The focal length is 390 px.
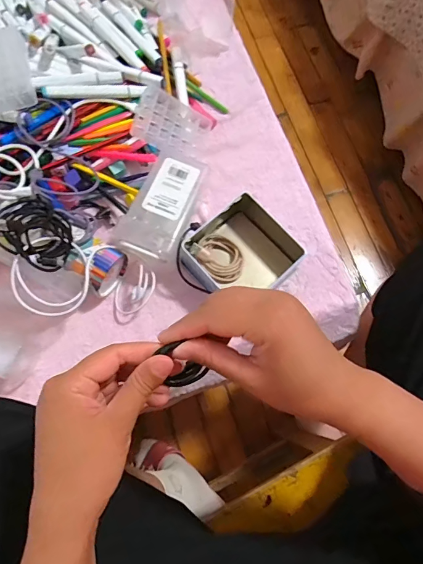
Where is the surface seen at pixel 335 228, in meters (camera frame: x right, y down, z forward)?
(0.357, -0.155, 1.117)

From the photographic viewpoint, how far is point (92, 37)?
60.5 cm

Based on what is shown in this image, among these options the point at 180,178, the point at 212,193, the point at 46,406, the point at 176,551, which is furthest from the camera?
the point at 212,193

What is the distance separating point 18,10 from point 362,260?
942 mm

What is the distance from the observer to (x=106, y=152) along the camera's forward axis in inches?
21.55

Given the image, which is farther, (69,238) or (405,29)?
(405,29)

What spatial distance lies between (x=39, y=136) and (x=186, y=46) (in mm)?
281

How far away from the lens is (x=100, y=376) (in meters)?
0.263

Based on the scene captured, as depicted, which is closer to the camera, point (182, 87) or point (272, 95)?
point (182, 87)

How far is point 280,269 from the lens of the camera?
548 millimetres

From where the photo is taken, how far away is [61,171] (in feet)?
1.794

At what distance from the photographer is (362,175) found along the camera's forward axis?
3.695 feet

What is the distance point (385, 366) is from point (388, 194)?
779 millimetres

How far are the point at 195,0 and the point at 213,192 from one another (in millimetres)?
348

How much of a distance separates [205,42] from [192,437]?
2.659ft

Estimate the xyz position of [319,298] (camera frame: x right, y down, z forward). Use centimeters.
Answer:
(14.9, 2.2, 53.5)

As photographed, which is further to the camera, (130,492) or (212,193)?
(212,193)

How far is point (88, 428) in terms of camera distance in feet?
0.801

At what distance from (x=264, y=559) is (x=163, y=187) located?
43.1 centimetres

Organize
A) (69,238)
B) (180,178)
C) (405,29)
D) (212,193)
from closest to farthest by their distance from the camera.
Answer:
1. (69,238)
2. (180,178)
3. (212,193)
4. (405,29)

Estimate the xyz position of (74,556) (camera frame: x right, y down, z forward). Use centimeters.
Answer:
(-7.9, 15.7, 22.3)

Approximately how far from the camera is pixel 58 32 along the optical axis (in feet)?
1.988

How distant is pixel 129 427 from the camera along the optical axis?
0.255 m
